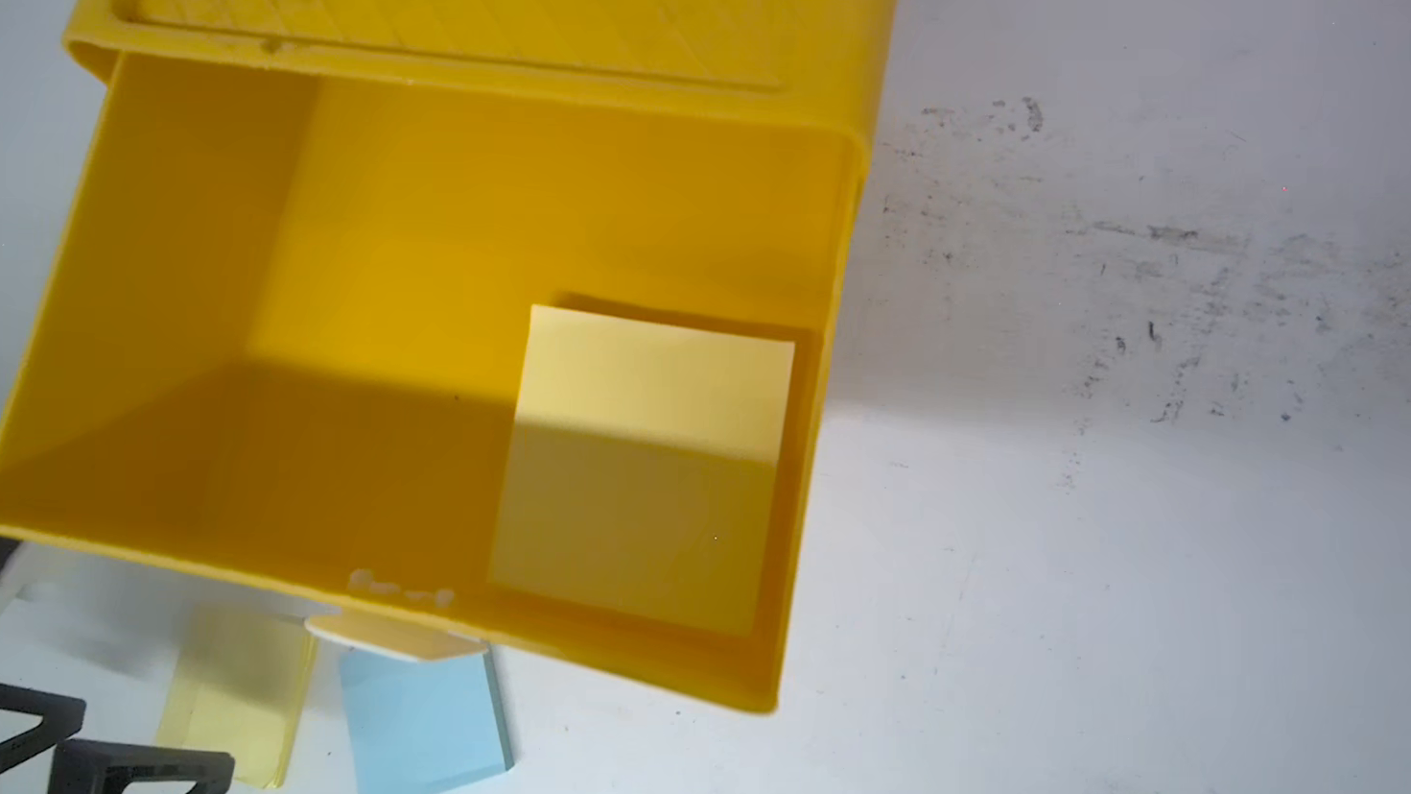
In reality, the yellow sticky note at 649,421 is 7.5 centimetres wide.
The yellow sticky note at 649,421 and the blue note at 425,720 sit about 23.1 centimetres from each other.
